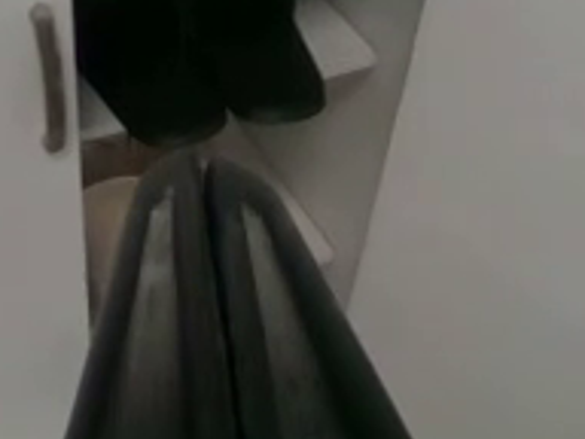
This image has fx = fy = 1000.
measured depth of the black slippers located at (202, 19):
69.8 cm
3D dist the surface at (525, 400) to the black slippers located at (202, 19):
37.7 cm
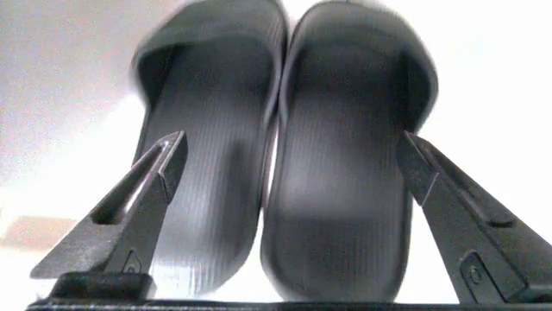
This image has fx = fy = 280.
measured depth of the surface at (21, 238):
19.3 cm
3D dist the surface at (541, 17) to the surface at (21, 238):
41.8 cm
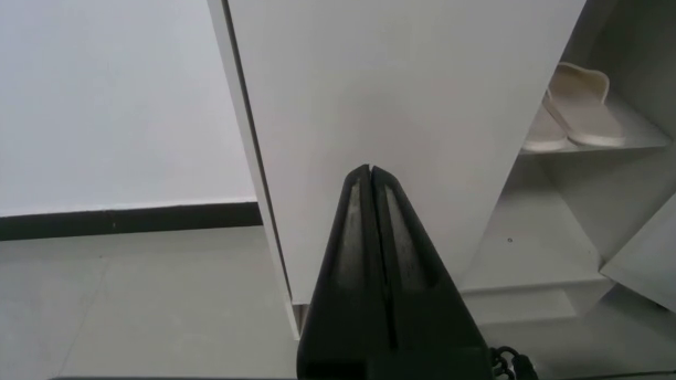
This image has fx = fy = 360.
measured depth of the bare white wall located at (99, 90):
56.0 cm
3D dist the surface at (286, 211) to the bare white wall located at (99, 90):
40.7 cm
